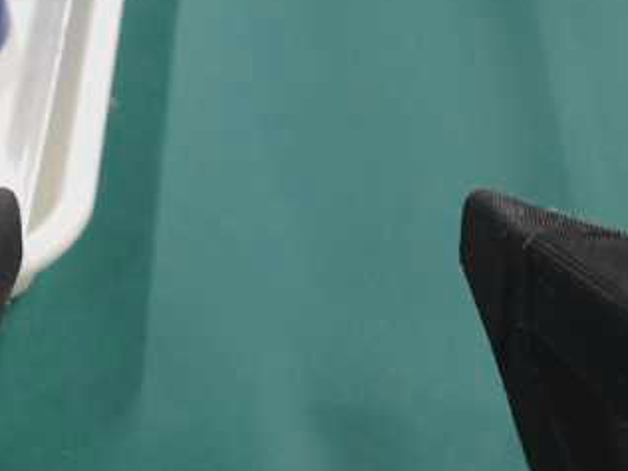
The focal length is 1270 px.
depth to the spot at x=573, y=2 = 18 in.
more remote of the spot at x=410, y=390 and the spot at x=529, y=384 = The spot at x=410, y=390.
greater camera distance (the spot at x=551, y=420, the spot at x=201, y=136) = The spot at x=201, y=136.
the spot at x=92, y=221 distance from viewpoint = 15 in.
